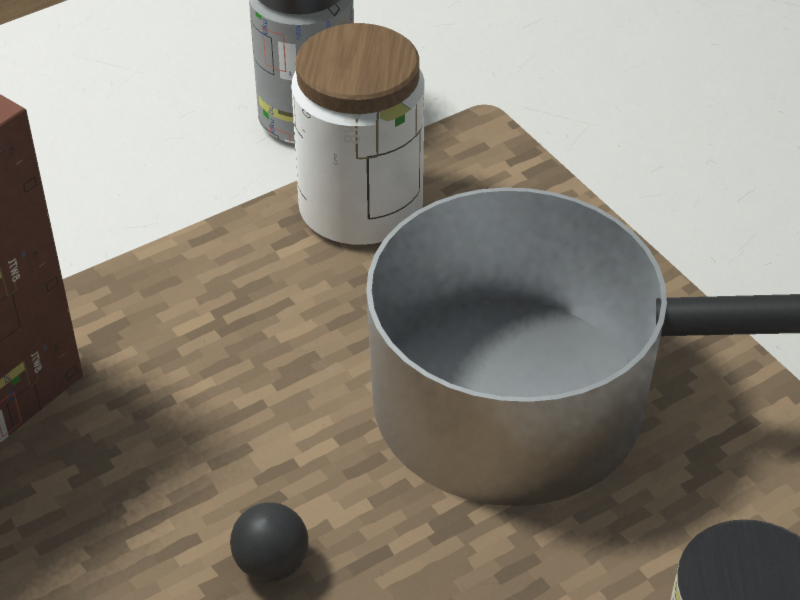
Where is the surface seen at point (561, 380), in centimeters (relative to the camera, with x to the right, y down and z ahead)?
(9.9, 4.9, 97.7)

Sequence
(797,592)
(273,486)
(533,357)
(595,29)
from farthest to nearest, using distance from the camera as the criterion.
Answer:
(595,29) → (533,357) → (273,486) → (797,592)

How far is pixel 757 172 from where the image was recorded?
44.00 inches

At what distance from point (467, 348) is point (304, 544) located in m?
0.191

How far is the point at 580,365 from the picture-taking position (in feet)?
3.232

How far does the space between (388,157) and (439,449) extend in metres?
0.209

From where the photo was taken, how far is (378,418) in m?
0.949

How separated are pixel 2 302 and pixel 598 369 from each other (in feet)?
1.178

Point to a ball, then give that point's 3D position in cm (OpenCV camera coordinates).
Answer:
[269, 541], at (-7.0, 12.9, 85.0)

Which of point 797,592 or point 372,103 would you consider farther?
point 372,103

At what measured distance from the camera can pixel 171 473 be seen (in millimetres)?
931

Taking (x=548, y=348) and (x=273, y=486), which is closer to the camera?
(x=273, y=486)

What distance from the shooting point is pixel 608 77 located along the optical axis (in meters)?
1.192

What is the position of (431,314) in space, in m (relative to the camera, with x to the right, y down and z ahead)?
(0.020, 0.009, 1.014)

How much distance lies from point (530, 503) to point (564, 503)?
2.0 cm

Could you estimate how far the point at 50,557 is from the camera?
890mm

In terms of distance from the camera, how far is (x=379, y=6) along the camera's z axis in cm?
125.5

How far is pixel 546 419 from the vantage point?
2.816 feet
